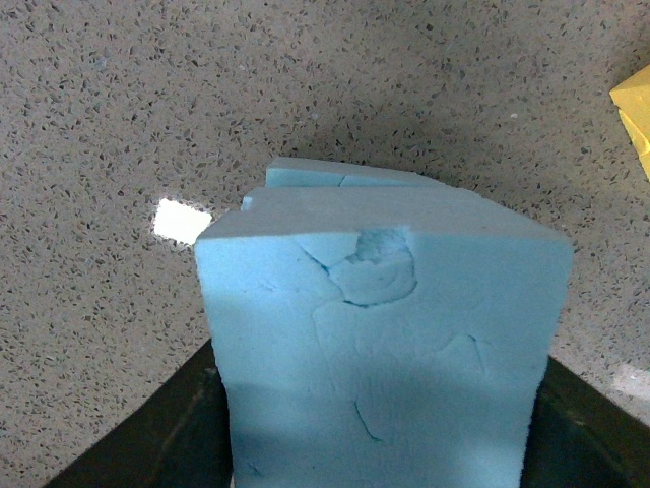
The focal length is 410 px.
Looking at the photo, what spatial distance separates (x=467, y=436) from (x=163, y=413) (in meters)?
0.054

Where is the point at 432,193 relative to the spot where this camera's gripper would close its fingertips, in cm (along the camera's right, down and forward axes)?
(1.7, -3.3, 0.1)

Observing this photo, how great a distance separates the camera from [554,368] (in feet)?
0.246

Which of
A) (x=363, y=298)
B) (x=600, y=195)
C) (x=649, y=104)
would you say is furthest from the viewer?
(x=600, y=195)

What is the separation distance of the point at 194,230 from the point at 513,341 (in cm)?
15.0

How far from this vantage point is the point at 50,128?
17.2cm

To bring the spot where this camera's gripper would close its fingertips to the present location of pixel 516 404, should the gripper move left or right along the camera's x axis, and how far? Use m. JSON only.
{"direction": "right", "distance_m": 0.025}

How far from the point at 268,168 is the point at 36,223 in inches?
4.95

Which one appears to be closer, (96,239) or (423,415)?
(423,415)

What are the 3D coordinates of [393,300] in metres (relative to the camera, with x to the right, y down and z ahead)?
(0.012, 0.009, 0.069)

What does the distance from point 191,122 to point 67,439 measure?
0.574 ft

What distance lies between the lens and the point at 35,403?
0.203 meters

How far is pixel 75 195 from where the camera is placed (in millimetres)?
179

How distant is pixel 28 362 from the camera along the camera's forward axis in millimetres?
198

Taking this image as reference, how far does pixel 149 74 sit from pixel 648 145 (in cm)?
22.2

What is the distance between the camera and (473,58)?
17.6cm

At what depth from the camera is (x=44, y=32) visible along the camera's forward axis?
0.163 metres

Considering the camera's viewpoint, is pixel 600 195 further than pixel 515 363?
Yes

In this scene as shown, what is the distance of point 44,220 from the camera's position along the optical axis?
18.1 cm

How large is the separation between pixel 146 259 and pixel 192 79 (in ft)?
0.273

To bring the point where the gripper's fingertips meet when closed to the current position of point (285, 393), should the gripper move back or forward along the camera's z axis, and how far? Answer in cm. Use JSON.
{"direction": "back", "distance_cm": 2.9}

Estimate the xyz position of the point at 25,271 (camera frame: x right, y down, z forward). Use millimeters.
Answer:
(-139, 10, 186)

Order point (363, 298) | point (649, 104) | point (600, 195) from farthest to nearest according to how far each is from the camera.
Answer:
1. point (600, 195)
2. point (649, 104)
3. point (363, 298)

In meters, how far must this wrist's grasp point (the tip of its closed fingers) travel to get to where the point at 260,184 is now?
0.102

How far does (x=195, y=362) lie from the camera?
7.4cm

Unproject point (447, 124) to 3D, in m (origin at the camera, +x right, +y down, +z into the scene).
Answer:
(0.055, -0.056, 0.181)

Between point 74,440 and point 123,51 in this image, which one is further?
point 74,440
